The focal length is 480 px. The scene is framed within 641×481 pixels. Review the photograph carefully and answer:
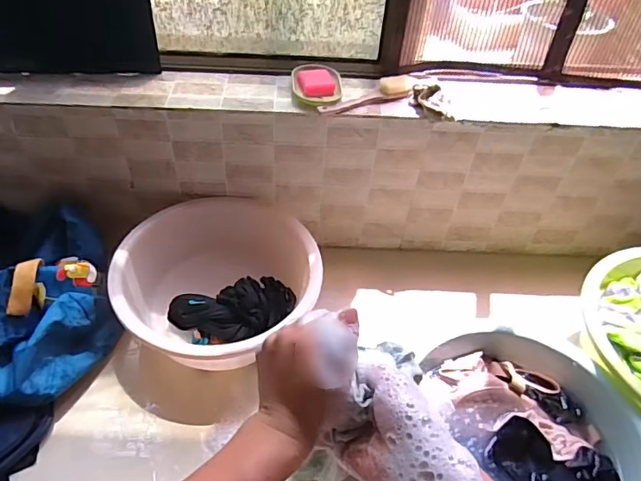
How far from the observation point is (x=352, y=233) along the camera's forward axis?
111.7cm

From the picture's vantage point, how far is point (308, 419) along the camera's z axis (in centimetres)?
35.7

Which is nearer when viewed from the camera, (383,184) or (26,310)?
(26,310)

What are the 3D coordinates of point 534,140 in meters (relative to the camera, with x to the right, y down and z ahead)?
(0.405, -0.189, 0.937)

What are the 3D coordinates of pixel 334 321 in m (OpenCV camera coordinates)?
(0.010, 0.063, 0.373)

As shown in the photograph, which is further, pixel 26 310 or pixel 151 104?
pixel 151 104

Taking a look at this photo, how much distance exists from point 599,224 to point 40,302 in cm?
112.9

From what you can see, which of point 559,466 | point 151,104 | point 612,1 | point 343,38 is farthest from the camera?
point 612,1

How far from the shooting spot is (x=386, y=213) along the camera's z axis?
1.082 m

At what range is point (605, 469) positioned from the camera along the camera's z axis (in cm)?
72.8

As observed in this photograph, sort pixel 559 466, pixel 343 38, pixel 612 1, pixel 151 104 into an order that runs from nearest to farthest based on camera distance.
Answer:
pixel 559 466, pixel 151 104, pixel 343 38, pixel 612 1

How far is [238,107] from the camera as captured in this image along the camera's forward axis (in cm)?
89.2

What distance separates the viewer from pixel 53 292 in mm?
838

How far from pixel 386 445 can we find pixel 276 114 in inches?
26.94

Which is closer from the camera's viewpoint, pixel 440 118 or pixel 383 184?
pixel 440 118

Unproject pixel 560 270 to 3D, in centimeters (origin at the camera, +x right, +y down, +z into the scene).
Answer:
(55.8, 7.0, 114.9)

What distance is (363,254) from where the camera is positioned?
3.748ft

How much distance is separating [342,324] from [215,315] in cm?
57.8

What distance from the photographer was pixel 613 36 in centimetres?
131.9

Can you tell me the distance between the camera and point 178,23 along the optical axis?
0.958 metres

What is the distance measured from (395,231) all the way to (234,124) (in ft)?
1.449

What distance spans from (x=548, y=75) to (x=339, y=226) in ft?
1.707

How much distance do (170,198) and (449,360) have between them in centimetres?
65.6
